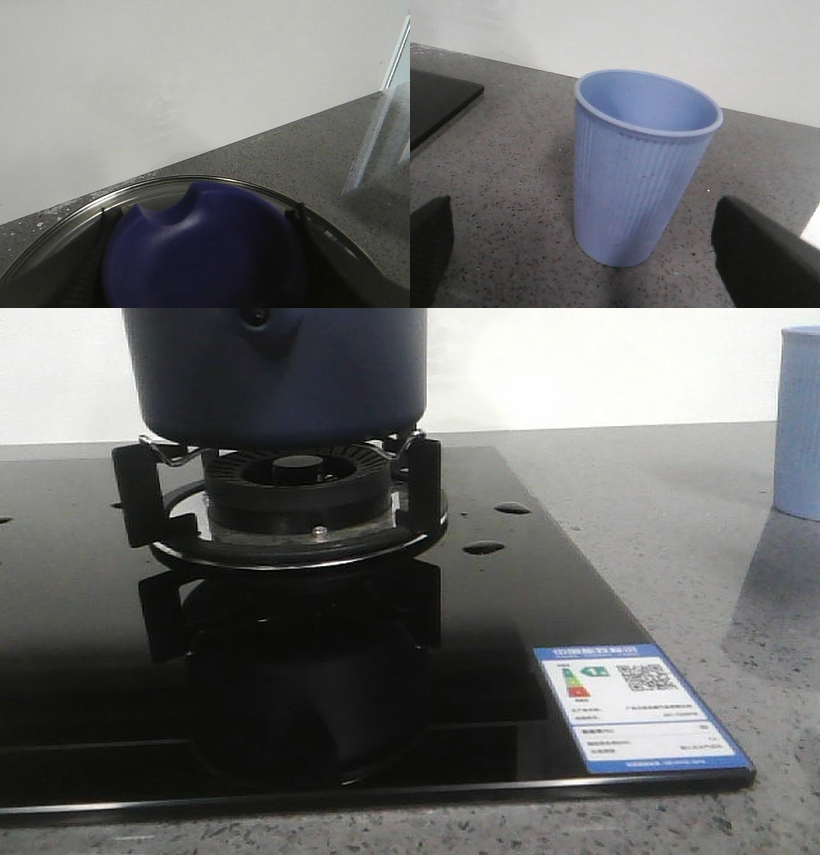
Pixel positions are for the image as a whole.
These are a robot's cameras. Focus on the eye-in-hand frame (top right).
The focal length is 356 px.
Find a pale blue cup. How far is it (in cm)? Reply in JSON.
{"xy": [640, 170], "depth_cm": 16.7}
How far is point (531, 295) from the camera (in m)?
0.20
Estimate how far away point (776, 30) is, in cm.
42.6
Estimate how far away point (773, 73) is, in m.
0.44
